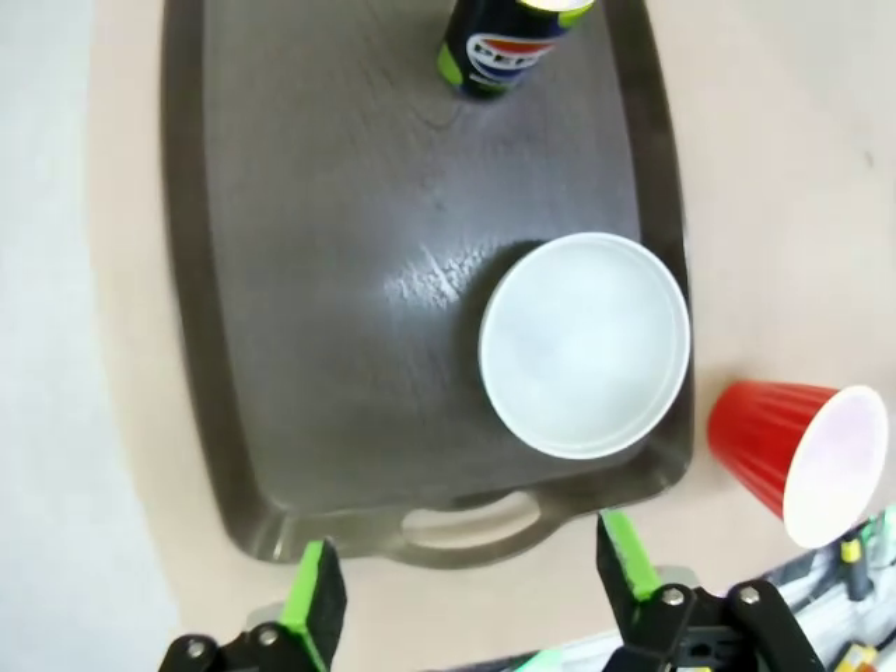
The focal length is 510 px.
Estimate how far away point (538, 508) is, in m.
0.300
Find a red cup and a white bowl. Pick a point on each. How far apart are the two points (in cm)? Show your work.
Red cup: pixel (804, 447), depth: about 21.0 cm
White bowl: pixel (585, 325), depth: about 27.2 cm
Offset in the image plane: about 12.3 cm
Depth offset = 27.2 - 21.0 = 6.2 cm
Straight-line distance = sqrt(offset in the image plane^2 + depth offset^2) = sqrt(12.3^2 + 6.2^2) = 13.8 cm
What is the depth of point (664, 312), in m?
0.249
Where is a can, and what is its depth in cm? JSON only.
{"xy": [496, 38], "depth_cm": 18.0}
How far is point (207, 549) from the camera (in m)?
0.278
